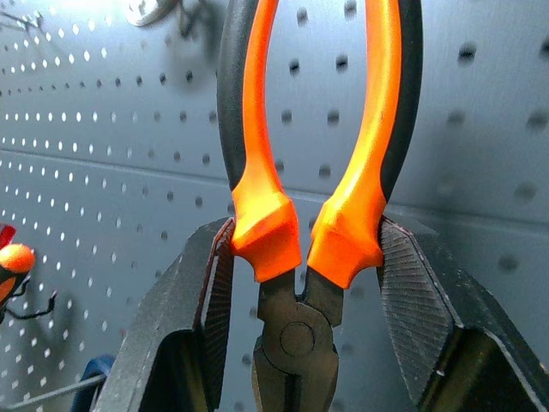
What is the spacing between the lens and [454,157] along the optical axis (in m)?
0.13

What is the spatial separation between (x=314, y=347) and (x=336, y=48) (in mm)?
125

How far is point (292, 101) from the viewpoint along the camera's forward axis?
16.2 centimetres

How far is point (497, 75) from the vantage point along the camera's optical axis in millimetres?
120

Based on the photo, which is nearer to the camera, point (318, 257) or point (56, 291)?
point (318, 257)

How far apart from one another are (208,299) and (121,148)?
0.647 feet

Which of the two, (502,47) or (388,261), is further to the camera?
(502,47)

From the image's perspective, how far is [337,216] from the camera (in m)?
0.09

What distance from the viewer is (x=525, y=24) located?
11.6 centimetres

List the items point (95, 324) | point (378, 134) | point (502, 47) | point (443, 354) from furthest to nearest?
point (95, 324), point (502, 47), point (378, 134), point (443, 354)

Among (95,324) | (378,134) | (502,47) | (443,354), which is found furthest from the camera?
(95,324)

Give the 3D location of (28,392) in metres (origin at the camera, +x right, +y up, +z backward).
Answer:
(-0.208, -0.162, -0.286)

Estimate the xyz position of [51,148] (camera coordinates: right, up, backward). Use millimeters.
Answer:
(-190, 47, -288)

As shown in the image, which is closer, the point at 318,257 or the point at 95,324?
the point at 318,257

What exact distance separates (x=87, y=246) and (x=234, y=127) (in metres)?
0.21

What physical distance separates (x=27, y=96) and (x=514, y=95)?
0.38 metres

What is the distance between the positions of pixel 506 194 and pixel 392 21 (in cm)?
7.8

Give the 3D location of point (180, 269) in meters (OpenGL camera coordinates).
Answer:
(-0.020, -0.014, -0.074)

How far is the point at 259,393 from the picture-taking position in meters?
0.09

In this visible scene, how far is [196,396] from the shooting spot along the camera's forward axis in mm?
65

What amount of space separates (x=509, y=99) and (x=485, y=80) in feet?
0.04

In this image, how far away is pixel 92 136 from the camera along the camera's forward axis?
0.25 meters

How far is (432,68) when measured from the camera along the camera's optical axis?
130 millimetres
